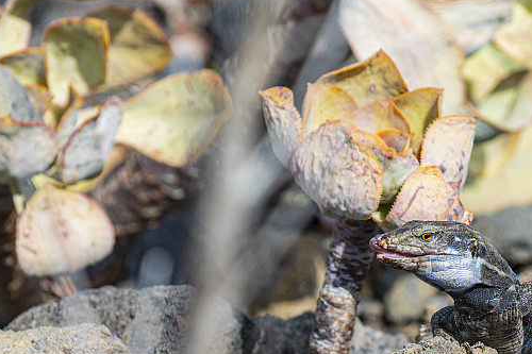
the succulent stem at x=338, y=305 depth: 0.579 m.
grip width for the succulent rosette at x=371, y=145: 0.099 m.
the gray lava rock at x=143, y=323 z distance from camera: 0.603 m.
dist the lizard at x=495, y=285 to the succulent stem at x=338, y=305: 0.077 m.
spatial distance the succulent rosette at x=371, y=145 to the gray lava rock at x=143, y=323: 0.162 m.
